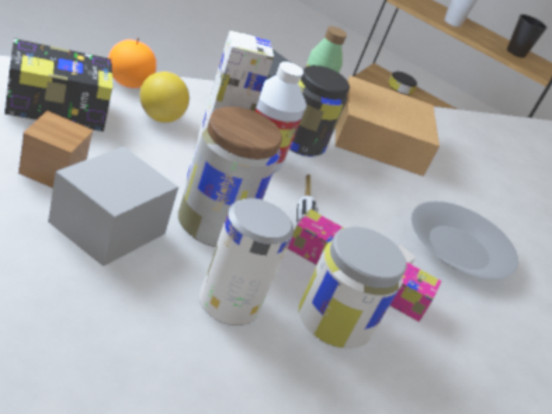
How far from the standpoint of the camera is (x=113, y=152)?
841mm

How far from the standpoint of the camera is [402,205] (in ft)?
3.554

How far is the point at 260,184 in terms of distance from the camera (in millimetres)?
834

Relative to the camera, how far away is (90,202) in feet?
2.527

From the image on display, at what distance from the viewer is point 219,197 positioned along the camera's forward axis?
83.1cm

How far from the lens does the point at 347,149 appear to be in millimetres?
1155

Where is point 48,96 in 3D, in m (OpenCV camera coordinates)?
(-0.275, -0.133, 0.946)

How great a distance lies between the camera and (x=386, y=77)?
240.0cm

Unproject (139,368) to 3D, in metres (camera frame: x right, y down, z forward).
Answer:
(-0.127, 0.150, 0.703)

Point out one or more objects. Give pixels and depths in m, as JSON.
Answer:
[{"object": "plate", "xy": [464, 240], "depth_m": 1.054}, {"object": "box", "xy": [111, 204], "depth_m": 0.770}]

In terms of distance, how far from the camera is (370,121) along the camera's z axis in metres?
1.127
